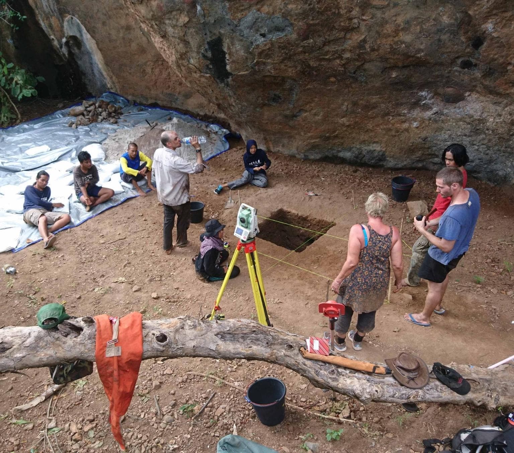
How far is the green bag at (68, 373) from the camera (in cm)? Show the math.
Edges: (50, 376), (93, 367)
Physical span ≈ 31.1 cm
Span in the image = √((93 − 50)² + (376 − 367)²) = 44 px
Focal length ≈ 390 px
Depth = focal length × physical span ÷ span in the image = 390 × 31.1 ÷ 44 = 275.7 cm
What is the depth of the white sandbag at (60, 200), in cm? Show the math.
Edges: (51, 201), (69, 201)
Physical span ≈ 31.0 cm
Span in the image = 69 − 51 = 18 px
Depth = focal length × physical span ÷ span in the image = 390 × 31.0 ÷ 18 = 671.7 cm
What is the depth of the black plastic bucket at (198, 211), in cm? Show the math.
Edges: (197, 201), (197, 223)
Physical span ≈ 36.2 cm
Span in the image = 223 − 201 = 22 px
Depth = focal length × physical span ÷ span in the image = 390 × 36.2 ÷ 22 = 641.7 cm
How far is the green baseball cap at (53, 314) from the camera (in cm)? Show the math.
Edges: (37, 324), (64, 307)
Physical span ≈ 21.9 cm
Span in the image = √((64 − 37)² + (324 − 307)²) = 32 px
Depth = focal length × physical span ÷ span in the image = 390 × 21.9 ÷ 32 = 266.9 cm
